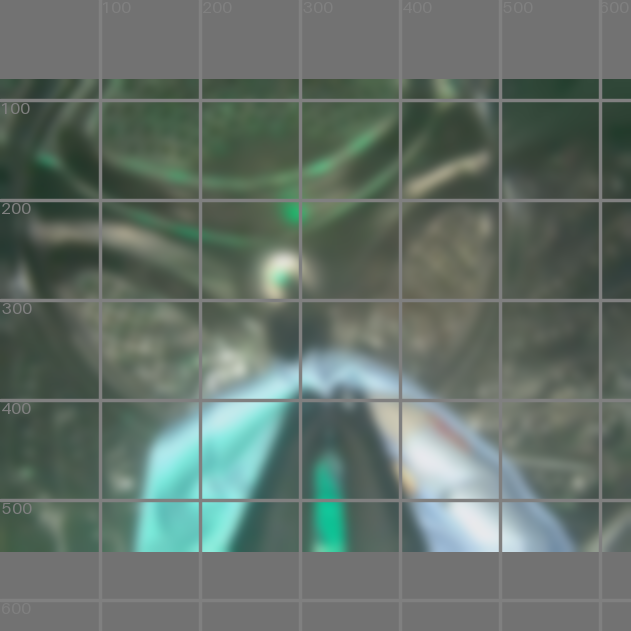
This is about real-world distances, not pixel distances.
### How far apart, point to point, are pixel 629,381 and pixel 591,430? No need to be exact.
48 millimetres

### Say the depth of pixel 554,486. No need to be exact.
238 millimetres

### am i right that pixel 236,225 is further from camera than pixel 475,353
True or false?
false

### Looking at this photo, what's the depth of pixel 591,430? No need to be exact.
232 millimetres

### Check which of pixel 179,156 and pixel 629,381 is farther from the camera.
pixel 179,156

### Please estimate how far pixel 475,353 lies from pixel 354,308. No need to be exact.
166 millimetres

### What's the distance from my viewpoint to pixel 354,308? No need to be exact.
350 millimetres

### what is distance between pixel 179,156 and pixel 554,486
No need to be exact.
421 millimetres

